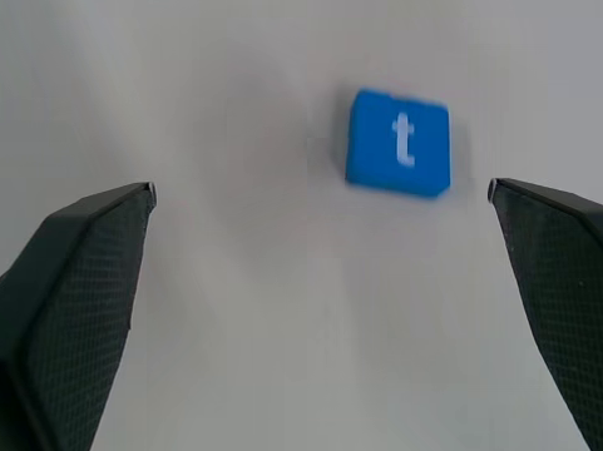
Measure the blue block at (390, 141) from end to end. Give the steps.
Physical span ~ 3.5 cm
Endpoints: (349, 134), (449, 152)
Span in the image = sqrt((449 - 349)**2 + (152 - 134)**2) = 102 px
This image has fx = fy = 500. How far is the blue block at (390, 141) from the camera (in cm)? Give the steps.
Distance from the camera = focal length * physical span / span in the image = 500 * 3.5 / 102 = 17.2 cm
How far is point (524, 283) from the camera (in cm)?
9.1
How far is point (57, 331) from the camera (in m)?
0.062
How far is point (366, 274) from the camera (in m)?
0.153
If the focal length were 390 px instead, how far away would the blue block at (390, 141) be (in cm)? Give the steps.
Distance from the camera = focal length * physical span / span in the image = 390 * 3.5 / 102 = 13.4 cm
